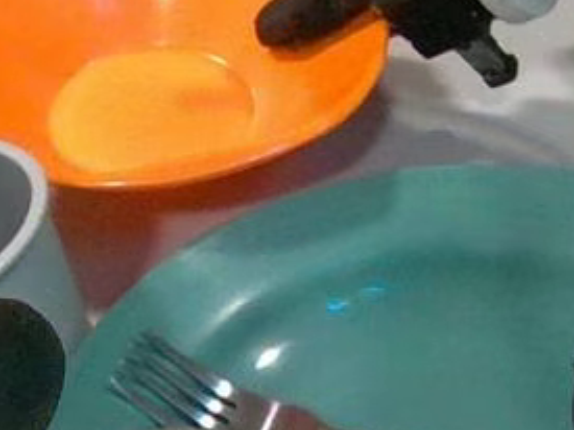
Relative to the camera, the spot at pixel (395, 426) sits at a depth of 0.241m.
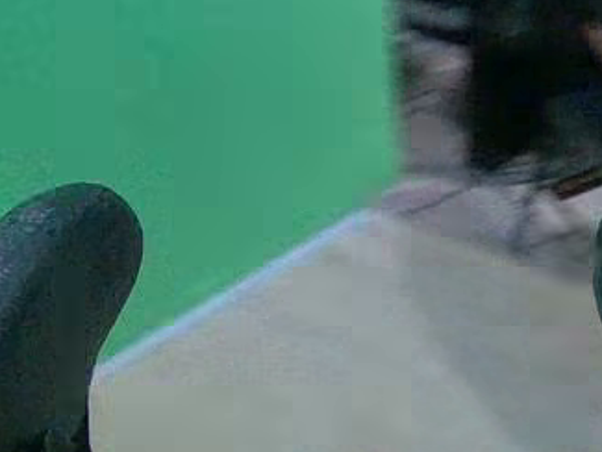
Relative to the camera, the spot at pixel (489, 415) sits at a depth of 0.335m.
